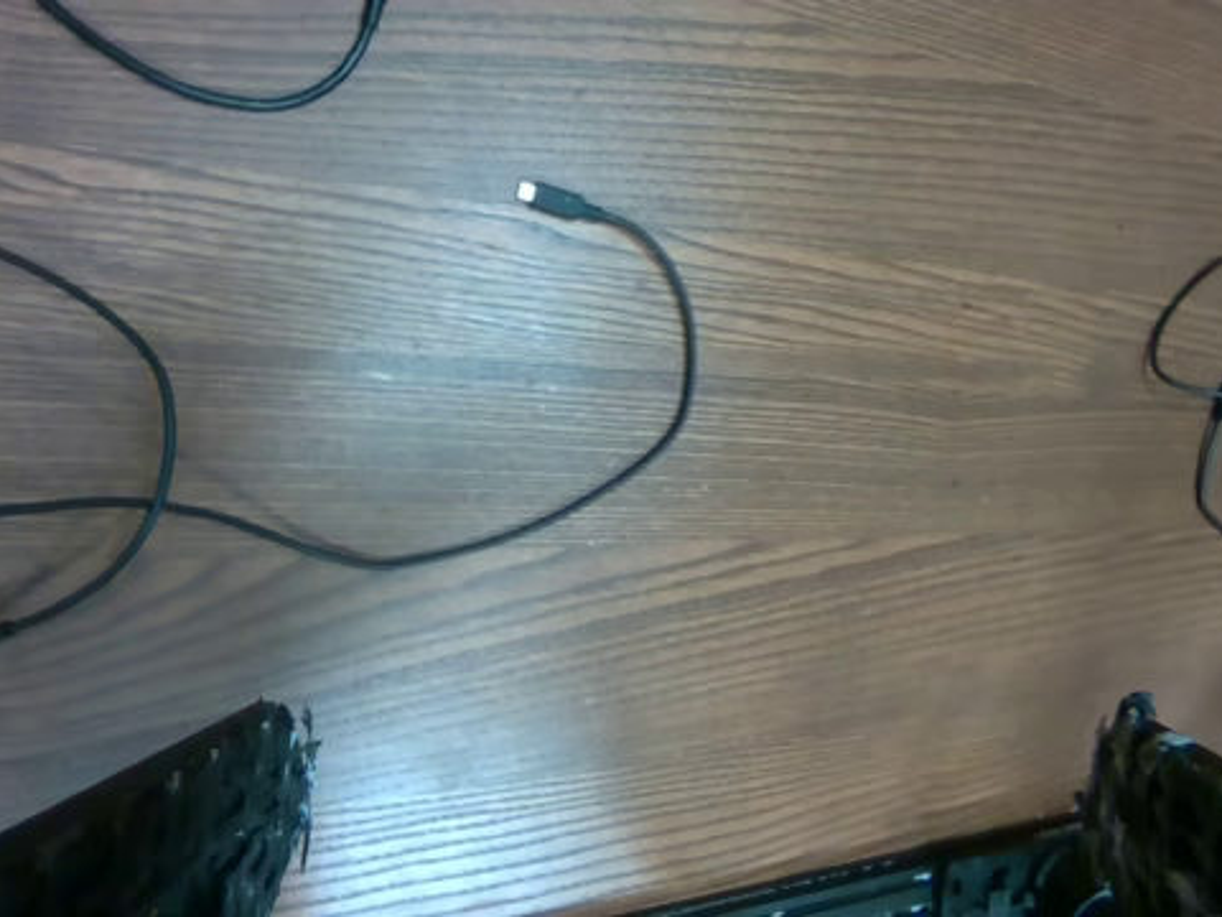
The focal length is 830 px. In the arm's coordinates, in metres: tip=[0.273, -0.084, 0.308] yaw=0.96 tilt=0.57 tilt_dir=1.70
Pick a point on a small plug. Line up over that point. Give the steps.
Small plug: at (540, 194)
Spot straight below the gripper: (412, 476)
Offset right in the image: about 0.059 m
Offset up in the image: about 0.133 m
Image right, in the arm's axes = (cos(yaw), sin(yaw)) = (cos(0.96), sin(0.96)) = (0.574, 0.819)
Image up, in the arm's axes = (-sin(yaw), cos(yaw)) = (-0.819, 0.574)
Move = offset right * image right + offset up * image up = 0.059 * (0.574, 0.819) + 0.133 * (-0.819, 0.574) = (-0.075, 0.125) m
Target = tip + move = (0.273, -0.084) + (-0.075, 0.125) = (0.198, 0.041) m
Distance to move = sqrt((-0.075)^2 + 0.125^2) = 0.146 m
Lined up already (within 0.02 m)? 0.146 >= 0.02, so no
